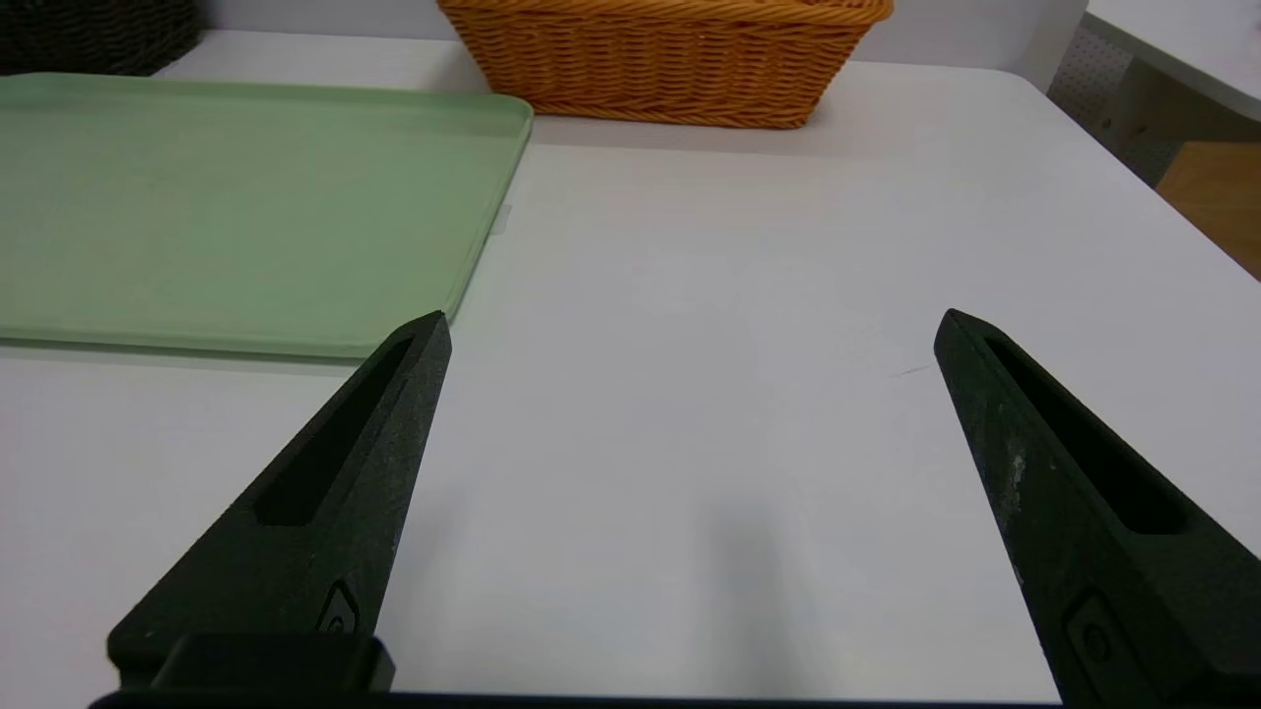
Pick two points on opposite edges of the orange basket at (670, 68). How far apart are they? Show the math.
True size ≈ 23.8 cm
Opposite edges: (478, 64), (842, 64)
Size in the image = 842 - 478 = 364 px
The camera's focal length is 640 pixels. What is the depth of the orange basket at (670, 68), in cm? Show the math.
Distance from the camera = focal length * true size / size in the image = 640 * 23.8 / 364 = 41.8 cm
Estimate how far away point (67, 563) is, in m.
0.195
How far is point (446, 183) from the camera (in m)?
0.373
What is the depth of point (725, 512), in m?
0.215
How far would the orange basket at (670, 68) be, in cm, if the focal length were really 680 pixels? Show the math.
Distance from the camera = focal length * true size / size in the image = 680 * 23.8 / 364 = 44.5 cm
